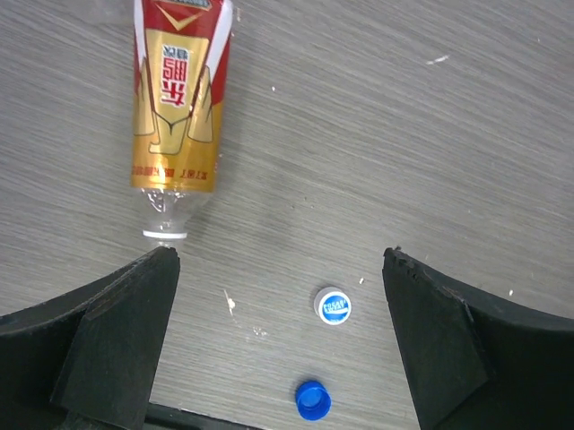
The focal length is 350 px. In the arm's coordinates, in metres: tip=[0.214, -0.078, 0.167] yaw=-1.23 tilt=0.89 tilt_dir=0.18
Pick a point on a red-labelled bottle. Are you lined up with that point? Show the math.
Red-labelled bottle: at (176, 107)
Going straight down, the gripper lands at: (246, 237)
Offset right in the picture ≈ -0.051 m
Offset up in the picture ≈ 0.087 m
Picture right, in the arm's axes = (cos(yaw), sin(yaw)) = (cos(-1.23), sin(-1.23)) = (0.334, -0.942)
Picture up, in the arm's axes = (-sin(yaw), cos(yaw)) = (0.942, 0.334)
Move = offset right · picture right + offset up · picture up = -0.051 · (0.334, -0.942) + 0.087 · (0.942, 0.334) = (0.065, 0.077) m
Target = tip + move = (0.214, -0.078) + (0.065, 0.077) = (0.279, -0.001) m
Distance to move = √(0.065² + 0.077²) = 0.101 m
Lined up (within 0.02 m)? 0.101 ≥ 0.02, so no
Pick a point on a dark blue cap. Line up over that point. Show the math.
Dark blue cap: at (312, 399)
Going straight down, the gripper lands at: (246, 237)
Offset right in the picture ≈ 0.060 m
Offset up in the picture ≈ -0.146 m
Picture right, in the arm's axes = (cos(yaw), sin(yaw)) = (cos(-1.23), sin(-1.23)) = (0.334, -0.942)
Picture up, in the arm's axes = (-sin(yaw), cos(yaw)) = (0.942, 0.334)
Move = offset right · picture right + offset up · picture up = 0.060 · (0.334, -0.942) + (-0.146) · (0.942, 0.334) = (-0.117, -0.105) m
Target = tip + move = (0.214, -0.078) + (-0.117, -0.105) = (0.097, -0.183) m
Distance to move = √((-0.117)² + (-0.105)²) = 0.157 m
Lined up to begin with (within 0.02 m)? 0.157 ≥ 0.02, so no
